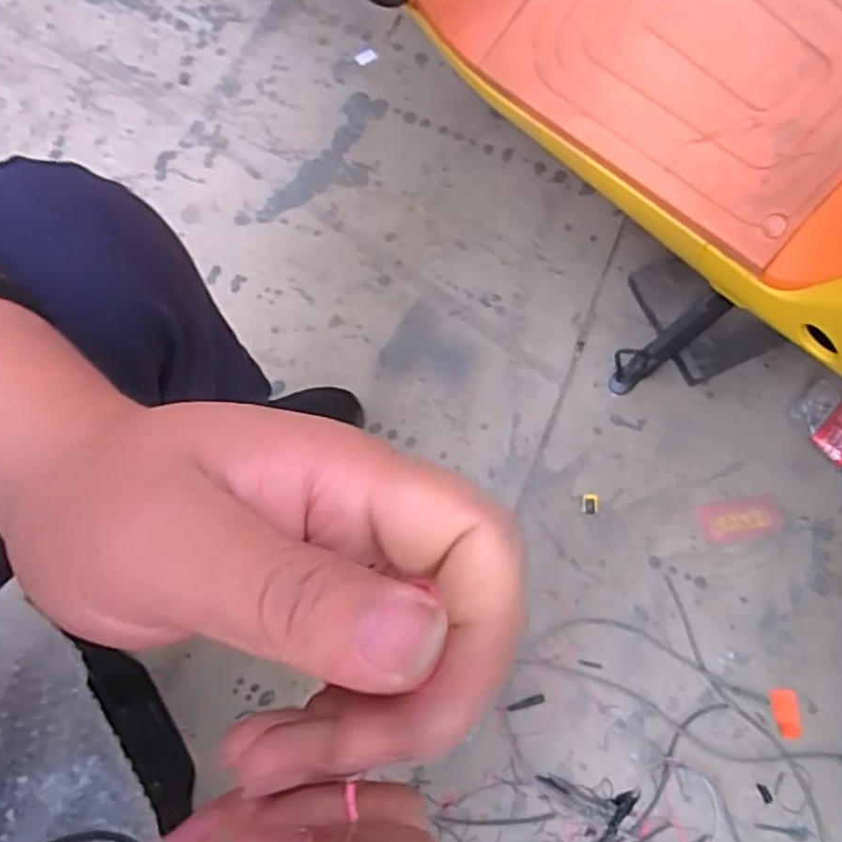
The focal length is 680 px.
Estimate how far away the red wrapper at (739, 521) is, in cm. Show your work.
Edges: (700, 527), (780, 511)
True size ≈ 9.1 cm
Apparent size = √((780 − 700)² + (527 − 511)²) = 82 px
Distance from the camera = focal length × true size / apparent size = 680 × 9.1 / 82 = 75.5 cm
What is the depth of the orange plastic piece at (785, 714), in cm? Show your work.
Edges: (782, 688), (791, 741)
True size ≈ 5.6 cm
Apparent size = √((791 − 782)² + (741 − 688)²) = 54 px
Distance from the camera = focal length × true size / apparent size = 680 × 5.6 / 54 = 70.5 cm
